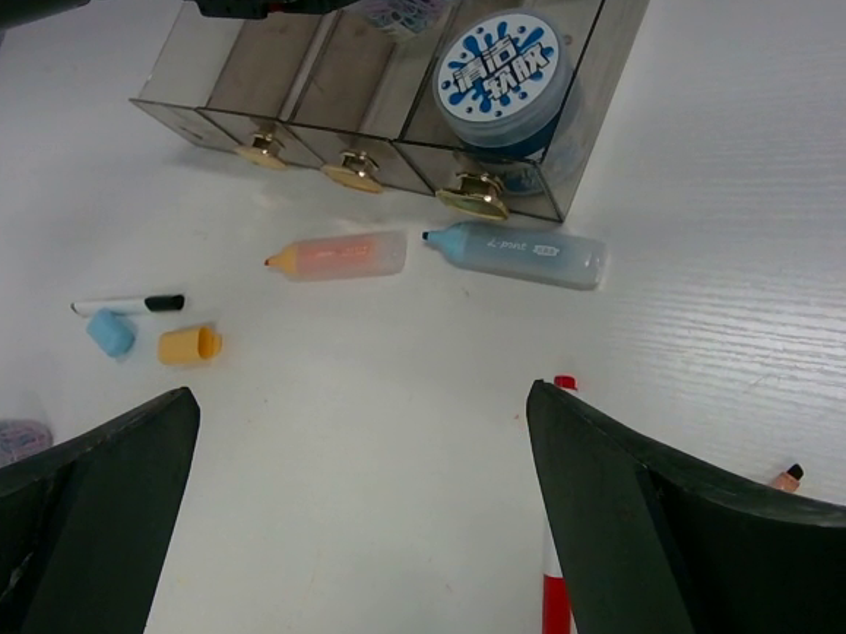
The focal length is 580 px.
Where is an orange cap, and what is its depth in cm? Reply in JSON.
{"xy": [189, 345], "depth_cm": 39.4}
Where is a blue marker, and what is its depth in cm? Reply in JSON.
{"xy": [517, 251], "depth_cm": 30.4}
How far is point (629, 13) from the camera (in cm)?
29.6
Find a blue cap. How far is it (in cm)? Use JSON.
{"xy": [110, 333], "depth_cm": 43.7}
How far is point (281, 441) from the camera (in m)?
0.358
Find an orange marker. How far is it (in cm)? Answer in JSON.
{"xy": [339, 254], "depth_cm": 35.9}
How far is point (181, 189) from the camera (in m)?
0.466
